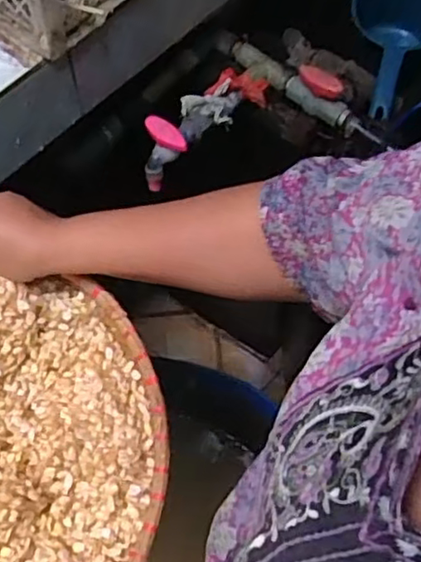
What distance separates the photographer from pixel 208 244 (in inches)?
17.92

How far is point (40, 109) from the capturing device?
2.136 feet

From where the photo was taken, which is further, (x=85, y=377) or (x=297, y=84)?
(x=297, y=84)

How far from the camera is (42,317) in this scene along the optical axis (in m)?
0.553

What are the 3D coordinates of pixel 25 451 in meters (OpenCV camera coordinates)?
(-0.145, 0.133, 0.489)

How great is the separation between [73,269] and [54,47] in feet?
0.795

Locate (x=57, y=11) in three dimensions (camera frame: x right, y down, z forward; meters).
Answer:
(-0.146, -0.258, 0.599)

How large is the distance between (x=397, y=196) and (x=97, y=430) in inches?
11.33

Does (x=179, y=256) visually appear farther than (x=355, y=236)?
Yes

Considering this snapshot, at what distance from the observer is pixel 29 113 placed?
64.0 cm

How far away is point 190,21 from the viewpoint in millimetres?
779

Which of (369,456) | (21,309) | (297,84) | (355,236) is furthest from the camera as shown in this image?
(297,84)

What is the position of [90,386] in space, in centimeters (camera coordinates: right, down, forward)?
(-9.8, 8.6, 51.6)

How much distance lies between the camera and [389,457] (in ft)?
0.765

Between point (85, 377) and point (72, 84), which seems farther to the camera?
point (72, 84)

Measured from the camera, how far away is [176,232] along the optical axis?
1.515 ft

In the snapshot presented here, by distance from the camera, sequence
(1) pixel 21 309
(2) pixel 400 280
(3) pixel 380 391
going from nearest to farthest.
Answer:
(3) pixel 380 391 < (2) pixel 400 280 < (1) pixel 21 309

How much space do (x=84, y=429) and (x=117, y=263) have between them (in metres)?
0.135

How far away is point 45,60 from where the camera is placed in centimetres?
60.8

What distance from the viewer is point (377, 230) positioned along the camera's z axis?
0.345 meters

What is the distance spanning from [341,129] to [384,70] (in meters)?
0.142

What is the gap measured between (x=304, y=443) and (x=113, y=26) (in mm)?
512

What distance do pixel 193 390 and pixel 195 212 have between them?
1.452ft
